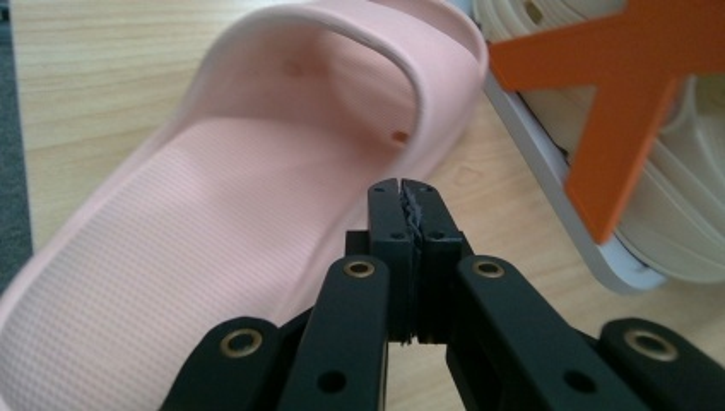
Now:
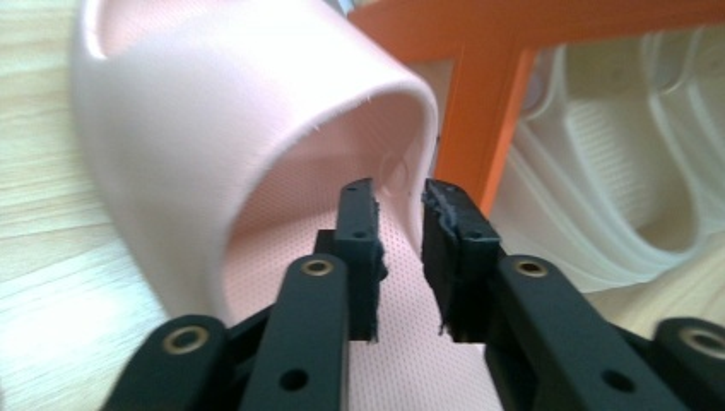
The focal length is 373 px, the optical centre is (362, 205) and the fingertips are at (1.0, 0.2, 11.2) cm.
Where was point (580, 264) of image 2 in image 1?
[710, 255]
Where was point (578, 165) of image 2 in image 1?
[710, 169]
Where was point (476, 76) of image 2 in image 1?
[619, 99]
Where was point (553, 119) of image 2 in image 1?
[684, 131]
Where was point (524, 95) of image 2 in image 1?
[664, 114]
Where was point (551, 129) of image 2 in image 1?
[682, 140]
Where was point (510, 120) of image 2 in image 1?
[652, 133]
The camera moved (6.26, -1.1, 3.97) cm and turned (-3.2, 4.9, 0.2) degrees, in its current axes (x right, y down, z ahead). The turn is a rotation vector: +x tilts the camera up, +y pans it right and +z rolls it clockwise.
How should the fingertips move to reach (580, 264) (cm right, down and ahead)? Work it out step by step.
Same point in image 1: (710, 255)
Lens distortion: small
With the camera's turn undone = (710, 255) rotated by (3.2, -4.9, -0.2) degrees = (653, 230)
Shift in x = 653 - 580 = 73 px
Pixels from centre = 653 - 362 = 291 px
Depth = (focal length × move right - pixels from centre × move ahead) / shift = (373 × 6.26 - 291 × 3.97) / 73 = (2334.98 - 1155.27) / 73 = 1179.71 / 73 = 16.2 cm
Right of the camera = (x - centre x) × depth / focal length = (580 - 362) × 16.2 / 373 = 9.5 cm
Down from the camera = (y - centre y) × depth / focal length = (264 - 205) × 16.2 / 373 = 2.6 cm
Offset = (right, down, depth) - fingertips = (9.5, 2.6, 16.2) - (1.0, 0.2, 11.2) = (8.5, 2.4, 5.0) cm
Between the fingers? no
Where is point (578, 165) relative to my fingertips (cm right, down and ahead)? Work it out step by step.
Same point in image 1: (710, 169)
Lens distortion: small
With the camera's turn undone = (710, 169) rotated by (3.2, -4.9, -0.2) degrees = (657, 150)
Shift in x = 657 - 578 = 79 px
Pixels from centre = 657 - 362 = 295 px
Depth = (focal length × move right - pixels from centre × move ahead) / shift = (373 × 6.26 - 295 × 3.97) / 79 = (2334.98 - 1171.15) / 79 = 1163.83 / 79 = 14.7 cm
Right of the camera = (x - centre x) × depth / focal length = (578 - 362) × 14.7 / 373 = 8.5 cm
Down from the camera = (y - centre y) × depth / focal length = (165 - 205) × 14.7 / 373 = -1.6 cm
Offset = (right, down, depth) - fingertips = (8.5, -1.6, 14.7) - (1.0, 0.2, 11.2) = (7.5, -1.8, 3.5) cm
Between the fingers? no
